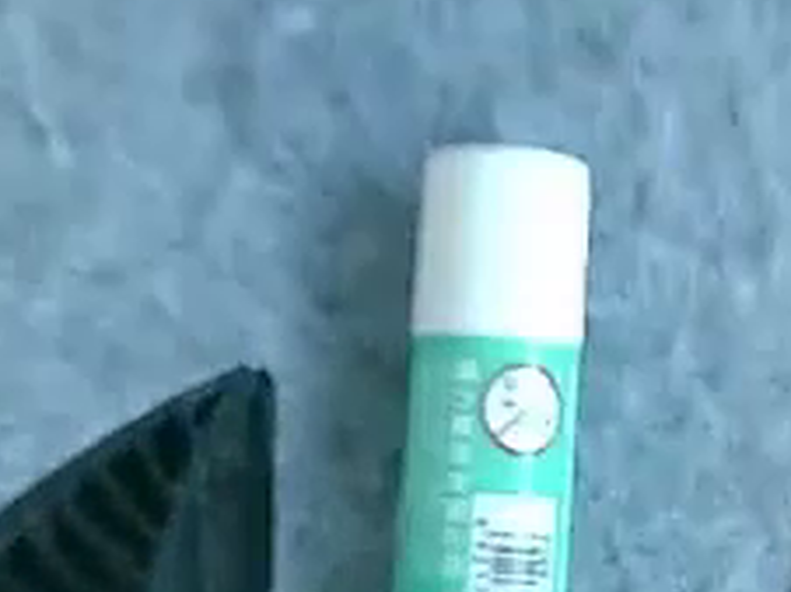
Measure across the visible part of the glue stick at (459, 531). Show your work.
Physical size: about 1.9 cm
Edge pixels: (400, 528), (568, 537)
Size in the image = sqrt((568 - 400)^2 + (537 - 528)^2) = 168 px
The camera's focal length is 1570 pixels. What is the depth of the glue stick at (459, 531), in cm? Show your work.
Depth = focal length * physical size / size in the image = 1570 * 1.9 / 168 = 17.8 cm
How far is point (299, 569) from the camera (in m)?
0.185
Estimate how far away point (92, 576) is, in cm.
10.2
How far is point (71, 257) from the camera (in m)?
0.191
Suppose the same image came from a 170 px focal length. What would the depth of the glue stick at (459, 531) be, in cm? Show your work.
Depth = focal length * physical size / size in the image = 170 * 1.9 / 168 = 1.9 cm
